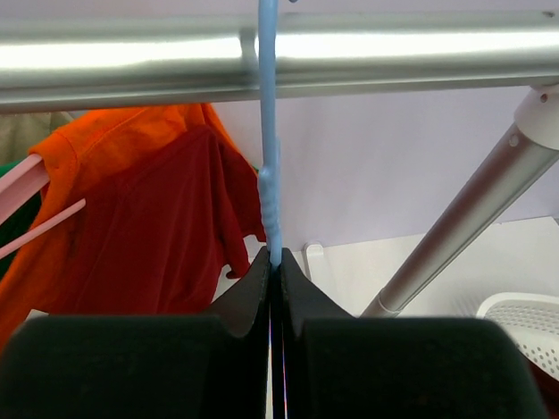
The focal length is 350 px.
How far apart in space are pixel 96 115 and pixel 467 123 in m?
0.401

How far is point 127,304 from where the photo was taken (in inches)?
10.12

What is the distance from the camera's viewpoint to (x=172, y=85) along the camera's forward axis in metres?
0.082

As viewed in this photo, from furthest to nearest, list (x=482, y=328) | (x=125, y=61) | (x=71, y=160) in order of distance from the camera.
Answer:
(x=71, y=160) → (x=125, y=61) → (x=482, y=328)

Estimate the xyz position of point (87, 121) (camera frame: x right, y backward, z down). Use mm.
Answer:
(-111, -200, -51)

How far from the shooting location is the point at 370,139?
0.409 metres

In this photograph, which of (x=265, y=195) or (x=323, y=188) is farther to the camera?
(x=323, y=188)

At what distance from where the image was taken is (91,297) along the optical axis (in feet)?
0.739

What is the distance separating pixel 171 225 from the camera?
284 millimetres

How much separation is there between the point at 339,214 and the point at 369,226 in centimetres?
7.7

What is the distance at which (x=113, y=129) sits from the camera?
216mm

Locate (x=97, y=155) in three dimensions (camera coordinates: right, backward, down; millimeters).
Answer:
(-108, -207, -32)

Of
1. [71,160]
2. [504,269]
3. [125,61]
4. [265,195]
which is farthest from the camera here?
[504,269]

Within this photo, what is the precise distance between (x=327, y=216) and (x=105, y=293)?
13.90 inches

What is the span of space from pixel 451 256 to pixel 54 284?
0.237 meters

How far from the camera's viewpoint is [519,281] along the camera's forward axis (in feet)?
1.960

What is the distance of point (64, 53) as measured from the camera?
2.96 inches

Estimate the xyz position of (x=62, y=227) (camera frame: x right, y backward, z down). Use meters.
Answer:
(-0.123, -0.197, 0.010)

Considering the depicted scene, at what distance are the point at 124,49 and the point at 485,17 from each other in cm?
9.0

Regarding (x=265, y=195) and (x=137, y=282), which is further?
(x=137, y=282)

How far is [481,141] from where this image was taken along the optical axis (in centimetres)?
45.3

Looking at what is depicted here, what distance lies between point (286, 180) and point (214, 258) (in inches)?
5.13

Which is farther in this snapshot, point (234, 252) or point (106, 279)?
point (234, 252)
